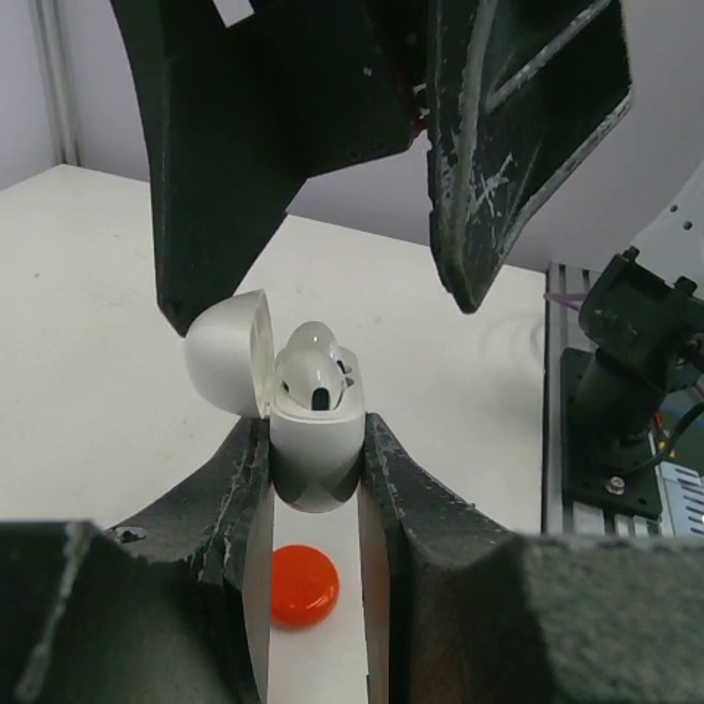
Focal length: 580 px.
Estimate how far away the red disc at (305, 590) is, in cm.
32.2
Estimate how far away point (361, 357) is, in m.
0.539
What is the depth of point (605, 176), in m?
0.677
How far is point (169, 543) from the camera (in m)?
0.069
